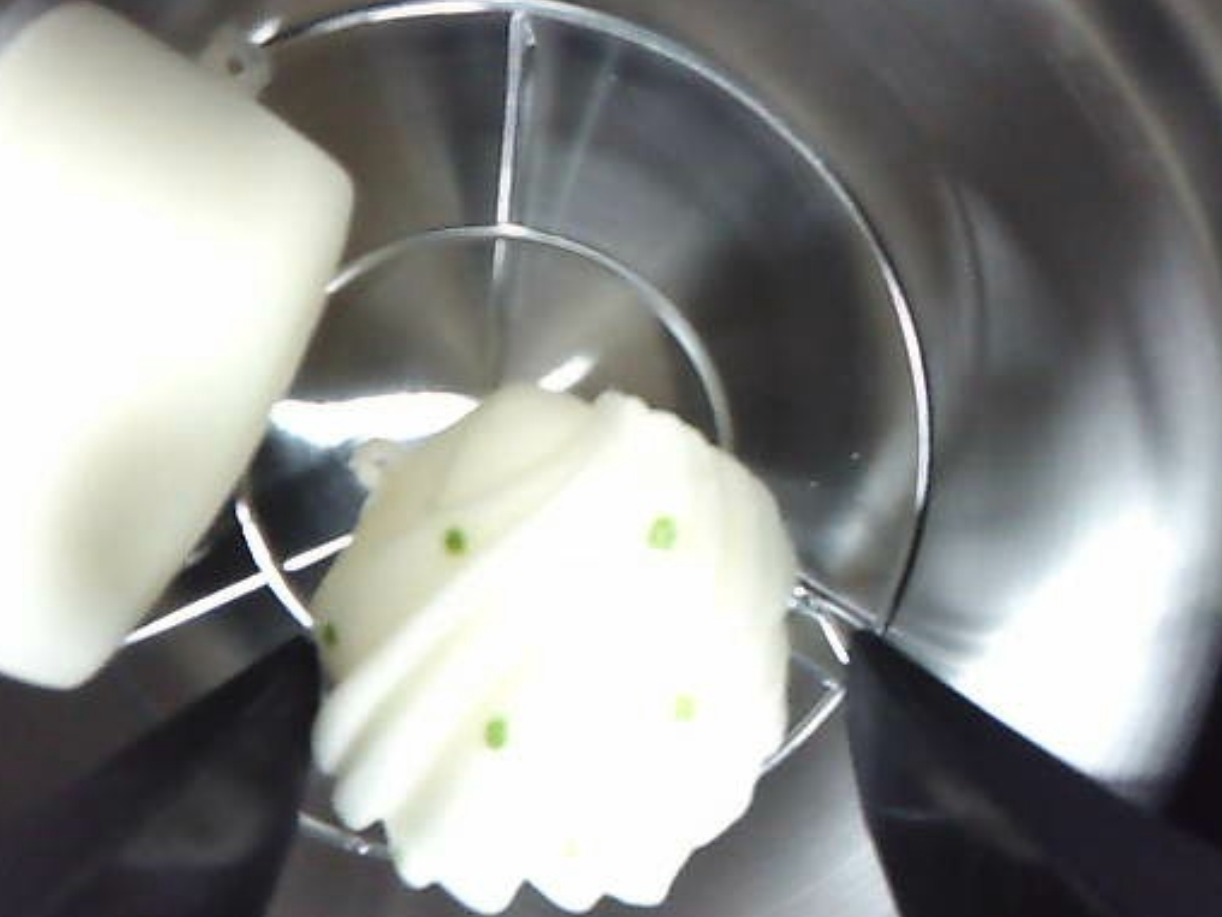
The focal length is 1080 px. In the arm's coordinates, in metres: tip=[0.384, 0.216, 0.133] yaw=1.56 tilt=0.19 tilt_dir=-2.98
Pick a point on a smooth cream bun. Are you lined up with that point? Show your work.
Smooth cream bun: pixel (58, 342)
Where the gripper would land: (588, 671)
Gap right in the image: about -0.043 m
Gap up in the image: about 0.041 m
Image right, in the arm's axes = (cos(yaw), sin(yaw)) = (cos(1.56), sin(1.56)) = (0.011, 1.000)
Image up, in the arm's axes = (-sin(yaw), cos(yaw)) = (-1.000, 0.011)
Move = gap right * image right + gap up * image up = -0.043 * (0.011, 1.000) + 0.041 * (-1.000, 0.011) = (-0.041, -0.043) m
Goal = tip + move = (0.384, 0.216) + (-0.041, -0.043) = (0.343, 0.173) m
Length of the move = sqrt((-0.041)^2 + (-0.043)^2) = 0.059 m
Lined up (within 0.02 m)? 0.059 >= 0.02, so no
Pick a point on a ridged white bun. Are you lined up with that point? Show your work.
Ridged white bun: pixel (537, 559)
Where the gripper would land: (588, 671)
Gap right in the image: about -0.005 m
Gap up in the image: about 0.020 m
Image right, in the arm's axes = (cos(yaw), sin(yaw)) = (cos(1.56), sin(1.56)) = (0.011, 1.000)
Image up, in the arm's axes = (-sin(yaw), cos(yaw)) = (-1.000, 0.011)
Move = gap right * image right + gap up * image up = -0.005 * (0.011, 1.000) + 0.020 * (-1.000, 0.011) = (-0.020, -0.005) m
Goal = tip + move = (0.384, 0.216) + (-0.020, -0.005) = (0.364, 0.211) m
Length of the move = sqrt((-0.020)^2 + (-0.005)^2) = 0.021 m
Lined up (within 0.02 m)? 0.021 >= 0.02, so no
